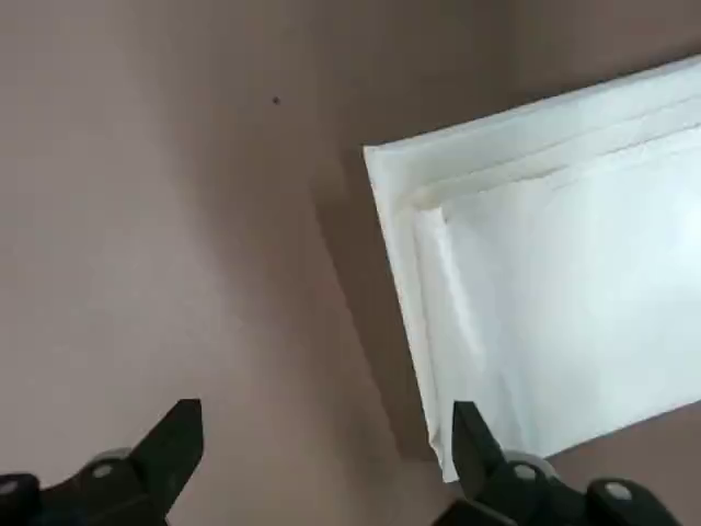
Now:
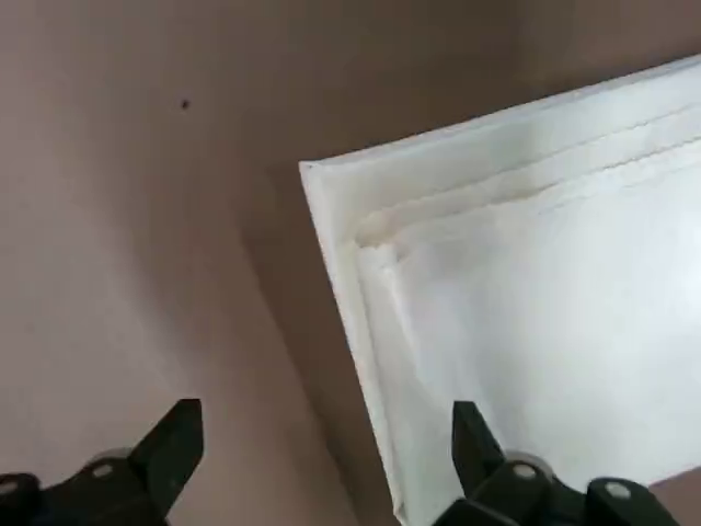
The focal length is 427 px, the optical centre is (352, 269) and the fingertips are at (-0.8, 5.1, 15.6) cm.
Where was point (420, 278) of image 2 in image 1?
[461, 238]
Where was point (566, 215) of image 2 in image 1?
[578, 190]
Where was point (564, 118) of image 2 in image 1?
[573, 112]
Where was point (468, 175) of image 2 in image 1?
[496, 158]
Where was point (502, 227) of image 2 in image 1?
[524, 199]
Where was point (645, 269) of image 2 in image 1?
[643, 237]
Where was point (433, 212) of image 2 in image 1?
[468, 188]
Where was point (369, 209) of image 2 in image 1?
[418, 185]
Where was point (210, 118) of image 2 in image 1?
[295, 112]
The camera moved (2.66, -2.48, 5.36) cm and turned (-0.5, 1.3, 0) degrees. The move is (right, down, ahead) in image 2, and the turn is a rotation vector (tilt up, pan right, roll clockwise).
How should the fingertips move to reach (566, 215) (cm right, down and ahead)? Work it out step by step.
Same point in image 1: (578, 190)
Lens distortion: small
Corrected for the turn = (578, 190) rotated by (0.5, -1.3, 0) degrees = (566, 187)
Disparity in y = 187 - 215 = -28 px
Pixels from centre = 187 - 269 = -82 px
Depth = (focal length * move down - pixels from centre * move ahead) / disparity = (427 * (-2.48) - (-82) * 5.36) / (-28) = (-1058.96 - (-439.52)) / (-28) = -619.44 / (-28) = 22.1 cm
Right of the camera = (x - centre x) * depth / focal length = (566 - 352) * 22.1 / 427 = 11.1 cm
Down from the camera = (y - centre y) * depth / focal length = (215 - 269) * 22.1 / 427 = -2.8 cm
From the fingertips = (right, down, depth) - fingertips = (11.1, -2.8, 22.1) - (-0.8, 5.1, 15.6) = (11.9, -7.9, 6.5) cm
If I closed now, would that point be between the fingertips? no
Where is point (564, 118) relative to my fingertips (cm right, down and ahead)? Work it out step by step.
Same point in image 1: (573, 112)
Lens distortion: small
Corrected for the turn = (573, 112) rotated by (0.5, -1.3, 0) degrees = (562, 110)
Disparity in y = 110 - 118 = -8 px, too small to triangulate
Depth ≈ 21.3 cm
Right of the camera = (x - centre x) * depth / focal length = (564 - 352) * 21.3 / 427 = 10.6 cm
Down from the camera = (y - centre y) * depth / focal length = (118 - 269) * 21.3 / 427 = -7.5 cm
From the fingertips = (right, down, depth) - fingertips = (10.6, -7.5, 21.3) - (-0.8, 5.1, 15.6) = (11.4, -12.6, 5.7) cm
If I closed now, would that point be between the fingertips? no
